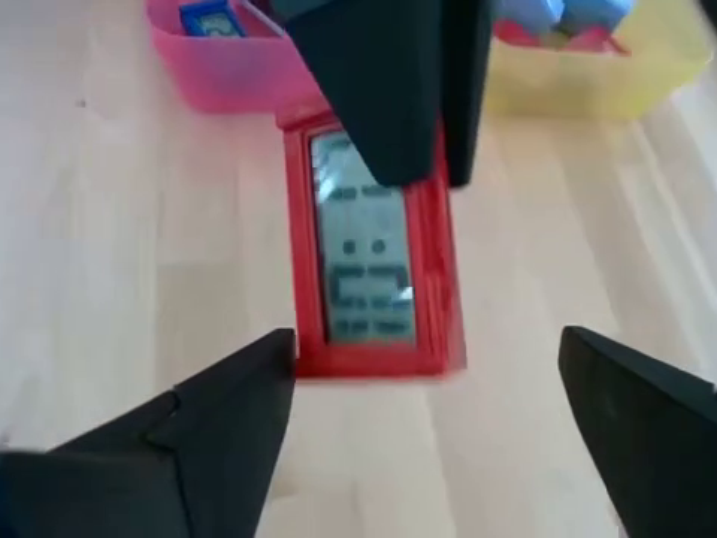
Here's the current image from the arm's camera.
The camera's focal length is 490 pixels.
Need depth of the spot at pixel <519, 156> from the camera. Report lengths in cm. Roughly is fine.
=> roughly 36 cm
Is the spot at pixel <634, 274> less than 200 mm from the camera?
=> no
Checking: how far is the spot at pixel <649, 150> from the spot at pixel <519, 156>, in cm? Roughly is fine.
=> roughly 12 cm
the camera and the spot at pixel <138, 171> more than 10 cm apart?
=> yes
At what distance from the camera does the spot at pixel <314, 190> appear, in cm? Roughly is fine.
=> roughly 10 cm
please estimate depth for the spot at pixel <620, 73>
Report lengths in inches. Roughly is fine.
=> roughly 13 in
